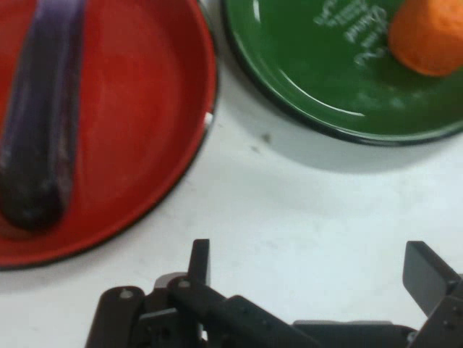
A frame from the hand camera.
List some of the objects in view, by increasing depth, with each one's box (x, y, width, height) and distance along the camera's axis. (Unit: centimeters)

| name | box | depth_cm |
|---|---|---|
| purple eggplant | [0, 0, 85, 230] | 26.1 |
| orange carrot | [388, 0, 75, 76] | 28.5 |
| red plate | [0, 0, 216, 268] | 30.8 |
| green plate | [222, 0, 241, 145] | 31.8 |

